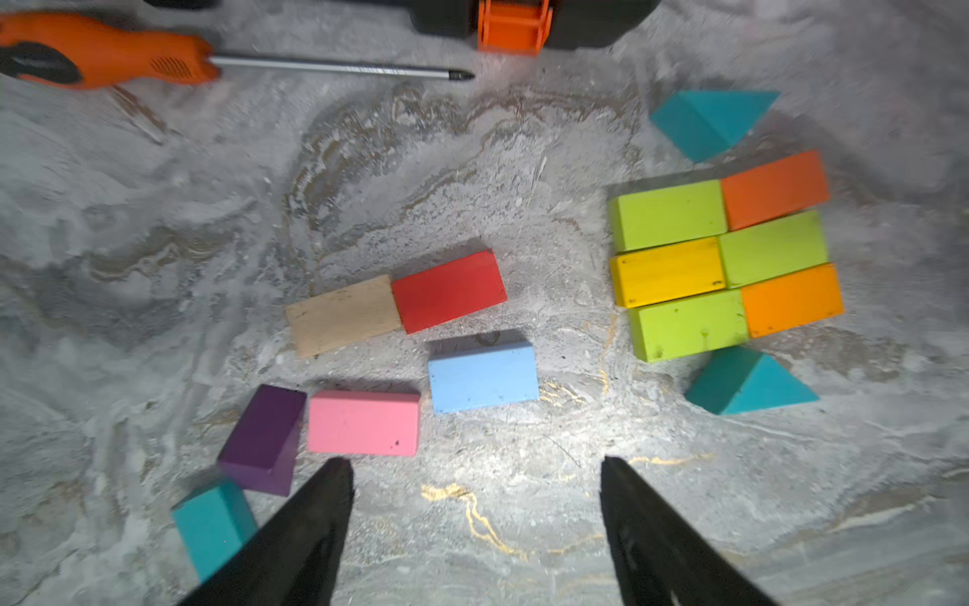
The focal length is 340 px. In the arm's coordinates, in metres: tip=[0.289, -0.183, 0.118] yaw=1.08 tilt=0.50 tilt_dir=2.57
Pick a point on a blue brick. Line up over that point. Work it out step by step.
Blue brick: at (492, 375)
Going straight down, the gripper lands at: (470, 387)
Gap right in the image ≈ 0.012 m
Gap up in the image ≈ 0.007 m
Image right, in the arm's axes = (cos(yaw), sin(yaw)) = (cos(1.08), sin(1.08)) = (0.471, 0.882)
Image up, in the arm's axes = (-sin(yaw), cos(yaw)) = (-0.882, 0.471)
Move = gap right · image right + gap up · image up = 0.012 · (0.471, 0.882) + 0.007 · (-0.882, 0.471) = (-0.001, 0.014) m
New position = tip + move = (0.289, -0.183) + (-0.001, 0.014) = (0.288, -0.169) m
Length of the move = √((-0.001)² + 0.014²) = 0.014 m
Lined up before moving (within 0.02 m)? 0.014 < 0.02, so yes
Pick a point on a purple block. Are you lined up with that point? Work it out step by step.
Purple block: at (257, 457)
Going straight down, the gripper lands at: (470, 387)
Gap right in the image ≈ -0.112 m
Gap up in the image ≈ -0.030 m
Image right, in the arm's axes = (cos(yaw), sin(yaw)) = (cos(1.08), sin(1.08)) = (0.471, 0.882)
Image up, in the arm's axes = (-sin(yaw), cos(yaw)) = (-0.882, 0.471)
Move = gap right · image right + gap up · image up = -0.112 · (0.471, 0.882) + (-0.030) · (-0.882, 0.471) = (-0.026, -0.113) m
New position = tip + move = (0.289, -0.183) + (-0.026, -0.113) = (0.263, -0.296) m
Length of the move = √((-0.026)² + (-0.113)²) = 0.116 m
Lined up (within 0.02 m)? 0.116 ≥ 0.02, so no
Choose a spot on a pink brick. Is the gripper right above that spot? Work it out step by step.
Pink brick: at (358, 421)
Going straight down, the gripper lands at: (470, 387)
Gap right in the image ≈ -0.063 m
Gap up in the image ≈ -0.018 m
Image right, in the arm's axes = (cos(yaw), sin(yaw)) = (cos(1.08), sin(1.08)) = (0.471, 0.882)
Image up, in the arm's axes = (-sin(yaw), cos(yaw)) = (-0.882, 0.471)
Move = gap right · image right + gap up · image up = -0.063 · (0.471, 0.882) + (-0.018) · (-0.882, 0.471) = (-0.014, -0.064) m
New position = tip + move = (0.289, -0.183) + (-0.014, -0.064) = (0.275, -0.247) m
Length of the move = √((-0.014)² + (-0.064)²) = 0.066 m
Lined up (within 0.02 m)? 0.066 ≥ 0.02, so no
